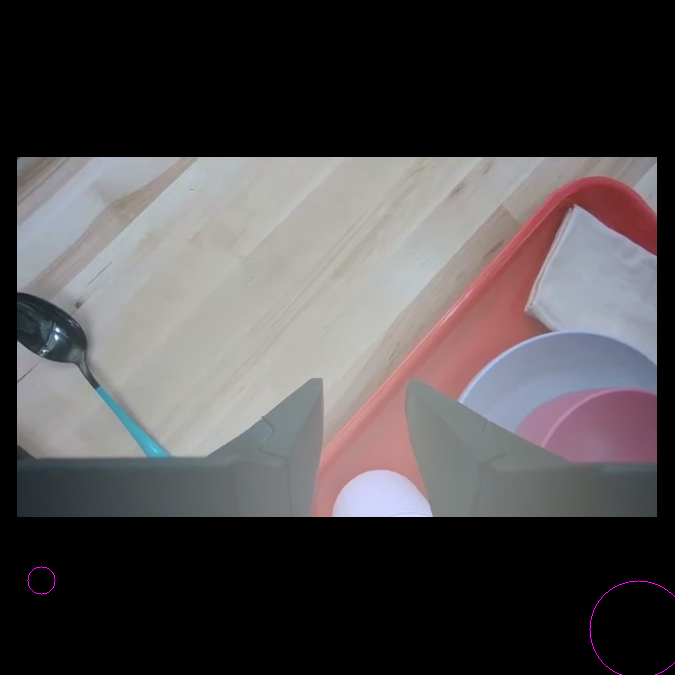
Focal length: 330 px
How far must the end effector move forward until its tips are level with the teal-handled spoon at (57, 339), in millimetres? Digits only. 141
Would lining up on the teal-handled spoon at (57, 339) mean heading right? no
